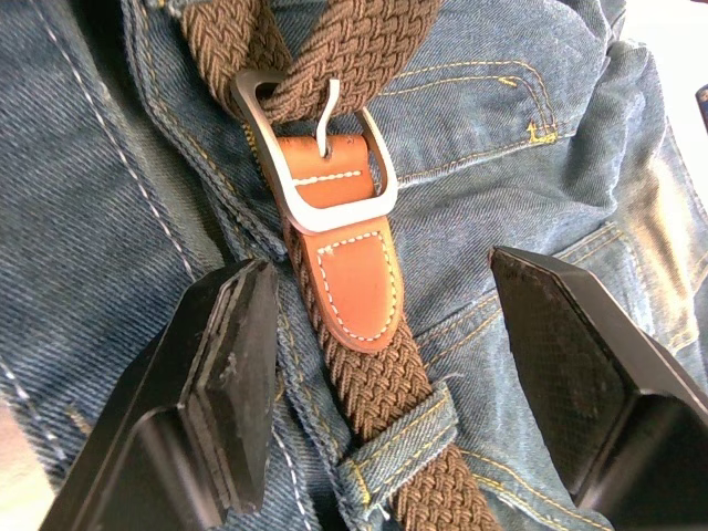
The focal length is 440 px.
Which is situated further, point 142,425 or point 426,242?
point 426,242

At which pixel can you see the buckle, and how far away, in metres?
[332, 178], 0.113 metres

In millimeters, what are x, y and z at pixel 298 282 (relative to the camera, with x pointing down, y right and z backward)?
(6, -14, -109)

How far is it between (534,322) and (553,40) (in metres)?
0.185

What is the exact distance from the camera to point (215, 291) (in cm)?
7.5

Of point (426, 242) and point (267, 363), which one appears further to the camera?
point (426, 242)

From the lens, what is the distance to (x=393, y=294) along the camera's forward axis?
0.117m

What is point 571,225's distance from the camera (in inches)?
8.47

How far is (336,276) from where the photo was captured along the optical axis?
10.8 cm

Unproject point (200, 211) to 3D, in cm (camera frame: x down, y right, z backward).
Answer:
(-1.2, -3.8, -10.6)

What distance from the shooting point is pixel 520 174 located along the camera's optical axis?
0.196 metres

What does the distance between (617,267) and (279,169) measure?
219 millimetres

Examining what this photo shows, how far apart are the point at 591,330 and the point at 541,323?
0.014 metres

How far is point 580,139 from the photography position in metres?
0.236

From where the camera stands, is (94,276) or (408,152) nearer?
(94,276)

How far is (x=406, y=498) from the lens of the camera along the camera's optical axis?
10.5cm

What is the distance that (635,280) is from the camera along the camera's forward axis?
0.251m

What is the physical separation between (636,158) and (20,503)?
0.340 metres
